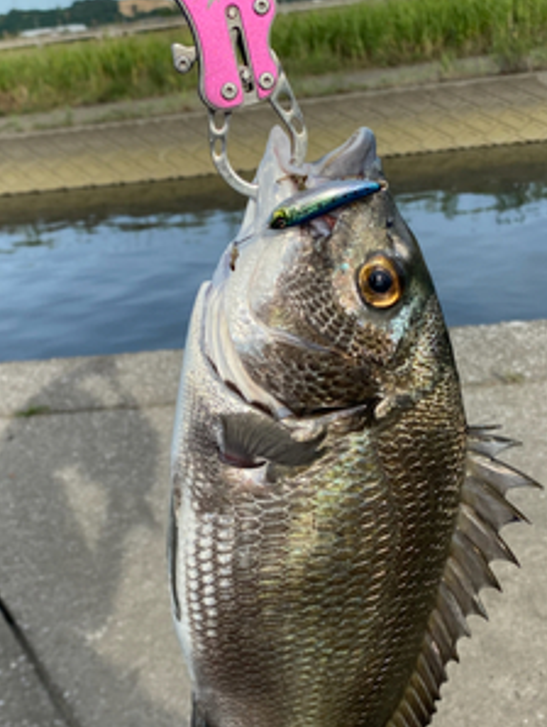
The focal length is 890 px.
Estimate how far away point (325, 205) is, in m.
0.322
